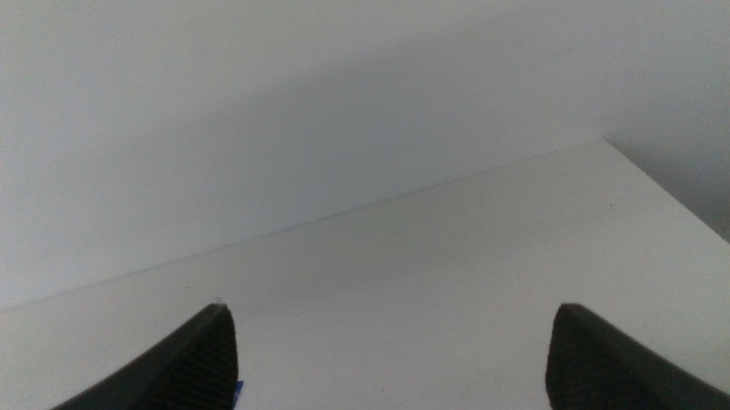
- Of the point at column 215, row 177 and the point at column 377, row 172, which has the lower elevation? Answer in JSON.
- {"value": "point at column 377, row 172"}
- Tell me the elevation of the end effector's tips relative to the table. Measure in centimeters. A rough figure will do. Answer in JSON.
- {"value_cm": 20}
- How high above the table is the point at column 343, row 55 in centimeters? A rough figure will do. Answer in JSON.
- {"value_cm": 19}
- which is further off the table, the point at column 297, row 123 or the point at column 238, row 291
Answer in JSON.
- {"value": "point at column 297, row 123"}
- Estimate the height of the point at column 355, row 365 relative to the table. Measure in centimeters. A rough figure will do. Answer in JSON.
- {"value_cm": 0}
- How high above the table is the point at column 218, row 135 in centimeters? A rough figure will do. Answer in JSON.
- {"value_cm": 15}
